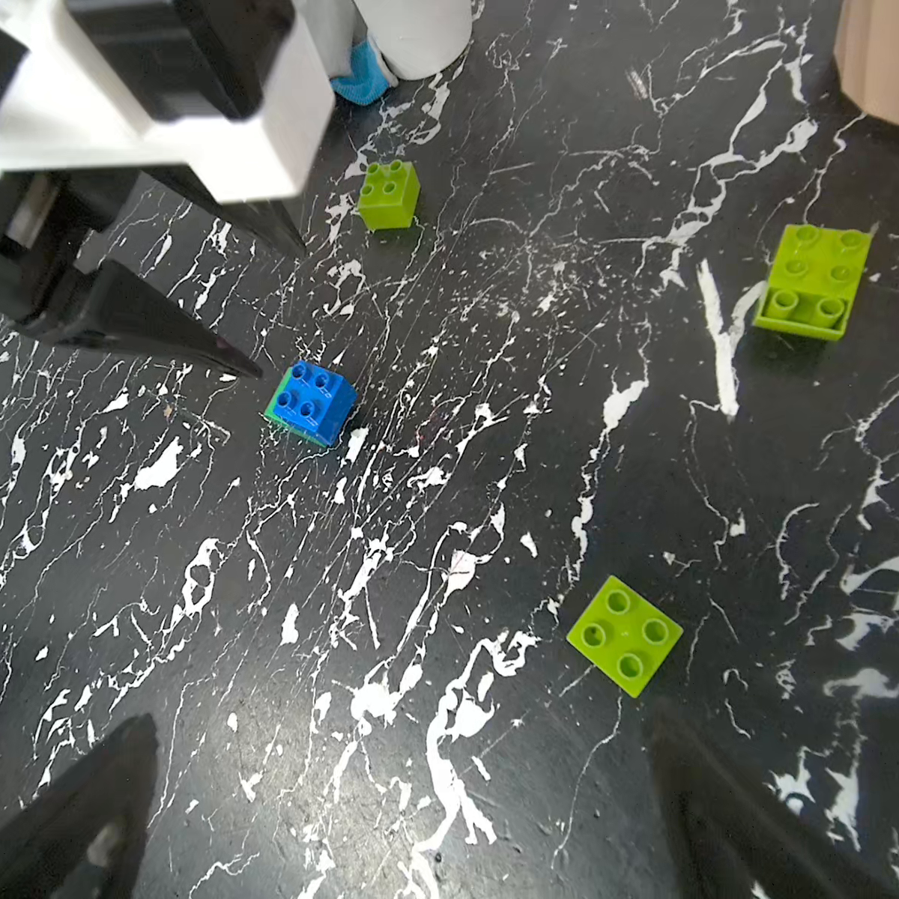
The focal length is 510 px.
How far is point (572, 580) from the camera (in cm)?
23.3
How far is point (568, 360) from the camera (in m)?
0.267
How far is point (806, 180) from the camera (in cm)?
25.3
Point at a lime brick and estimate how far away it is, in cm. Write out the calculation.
Position in the image: (391, 195)
Opposite edges: (360, 190), (417, 202)
Span in the image = sqrt((417 - 360)^2 + (202 - 190)^2) = 58 px
Physical span ≈ 3.8 cm
Depth = focal length * physical span / span in the image = 510 * 3.8 / 58 = 33.4 cm
